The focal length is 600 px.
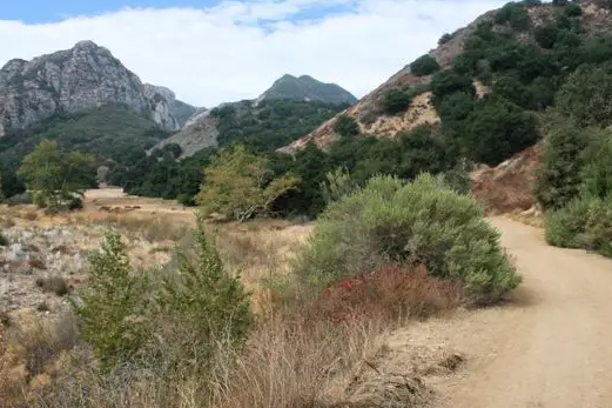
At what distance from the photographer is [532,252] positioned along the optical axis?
1822 centimetres

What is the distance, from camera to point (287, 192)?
153 ft

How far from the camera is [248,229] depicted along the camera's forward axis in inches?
1391

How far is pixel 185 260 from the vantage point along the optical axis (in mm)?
8156

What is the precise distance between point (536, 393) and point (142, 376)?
12.1 ft

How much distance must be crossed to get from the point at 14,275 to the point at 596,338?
19.9 metres

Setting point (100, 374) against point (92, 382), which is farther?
point (100, 374)

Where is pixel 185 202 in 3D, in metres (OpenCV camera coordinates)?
(-11.97, -0.11, 59.26)

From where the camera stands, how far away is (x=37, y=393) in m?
6.69

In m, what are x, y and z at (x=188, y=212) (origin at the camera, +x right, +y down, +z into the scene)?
(-10.07, 0.71, 51.34)

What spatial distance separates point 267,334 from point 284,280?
4.79m

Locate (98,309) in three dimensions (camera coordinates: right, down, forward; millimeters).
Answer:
(-2724, 1387, 7862)

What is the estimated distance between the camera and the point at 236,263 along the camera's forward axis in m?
19.6

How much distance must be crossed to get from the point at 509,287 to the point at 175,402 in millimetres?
7286

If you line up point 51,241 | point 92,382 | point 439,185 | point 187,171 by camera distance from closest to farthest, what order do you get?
point 92,382 → point 439,185 → point 51,241 → point 187,171

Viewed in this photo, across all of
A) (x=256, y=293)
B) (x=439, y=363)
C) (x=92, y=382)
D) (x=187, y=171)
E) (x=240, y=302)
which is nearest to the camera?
(x=92, y=382)

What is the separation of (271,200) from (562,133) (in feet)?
76.0

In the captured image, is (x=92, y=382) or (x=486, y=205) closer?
(x=92, y=382)

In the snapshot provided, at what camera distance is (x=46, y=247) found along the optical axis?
27774mm

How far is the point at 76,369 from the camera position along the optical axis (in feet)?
25.8

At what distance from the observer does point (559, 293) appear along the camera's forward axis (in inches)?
442

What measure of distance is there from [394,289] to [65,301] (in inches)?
512

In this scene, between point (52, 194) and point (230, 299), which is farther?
point (52, 194)
